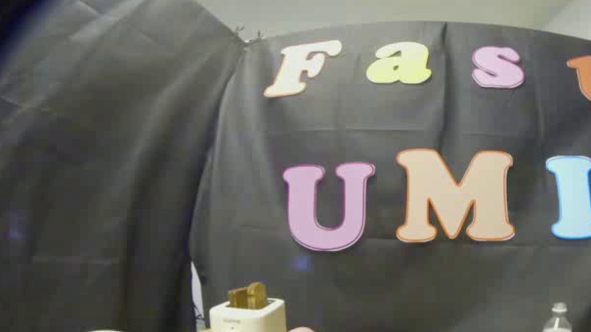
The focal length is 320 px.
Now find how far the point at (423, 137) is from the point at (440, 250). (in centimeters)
About 42.5 cm apart.
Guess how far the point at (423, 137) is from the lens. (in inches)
The depth is 38.5 in.
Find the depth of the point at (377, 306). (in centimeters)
Close to 86.1 cm.
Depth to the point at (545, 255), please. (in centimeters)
The camera is 70.4 cm from the point at (545, 255).
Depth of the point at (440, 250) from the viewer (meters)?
It's 0.845 m away.
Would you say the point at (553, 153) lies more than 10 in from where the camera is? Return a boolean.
True
